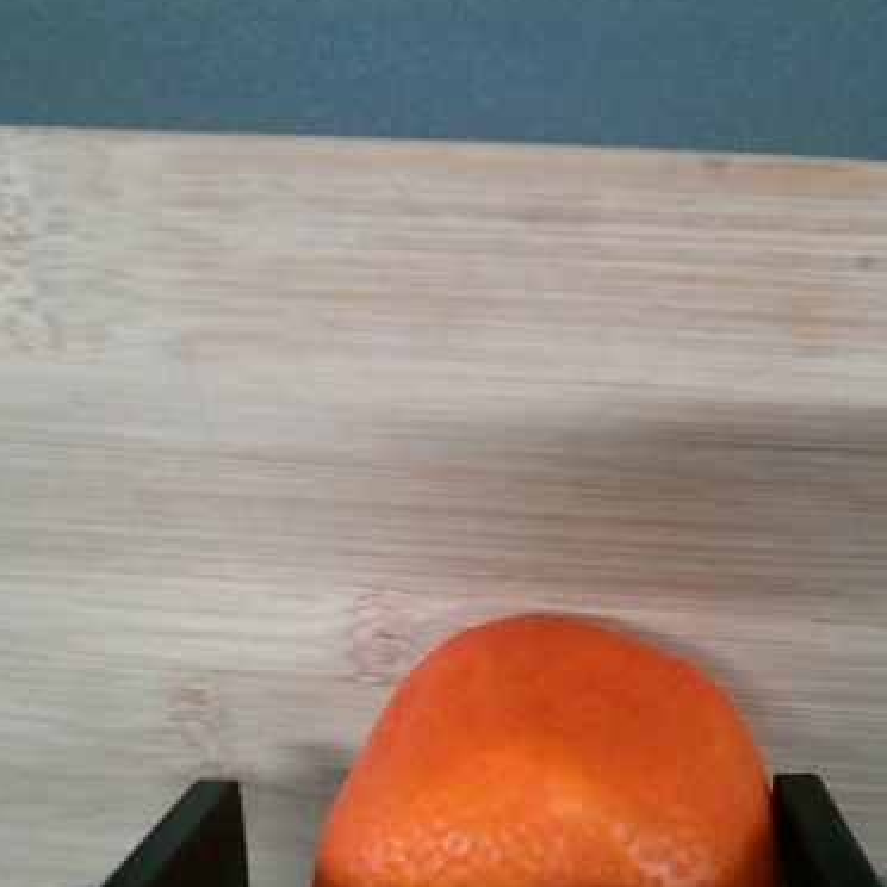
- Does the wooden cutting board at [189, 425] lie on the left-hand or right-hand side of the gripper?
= left
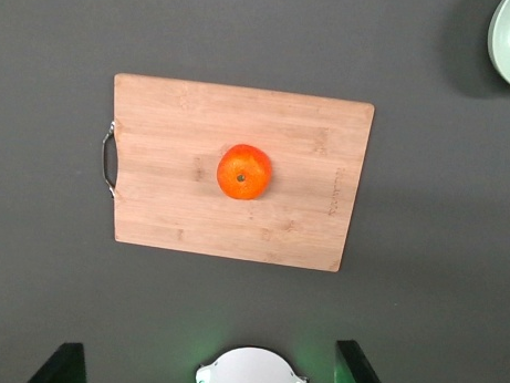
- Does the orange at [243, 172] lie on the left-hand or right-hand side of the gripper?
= right
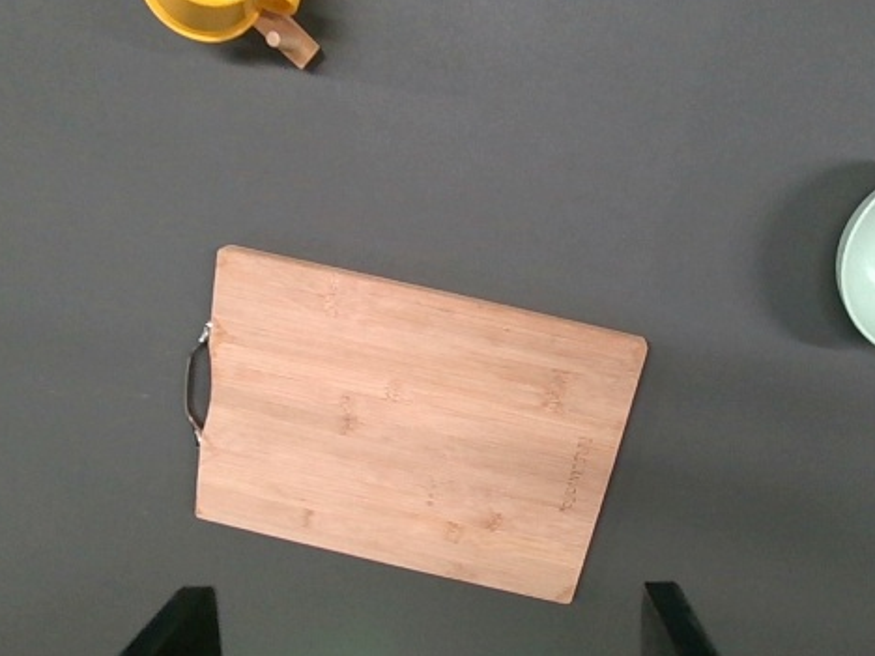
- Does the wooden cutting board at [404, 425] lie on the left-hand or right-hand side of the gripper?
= left
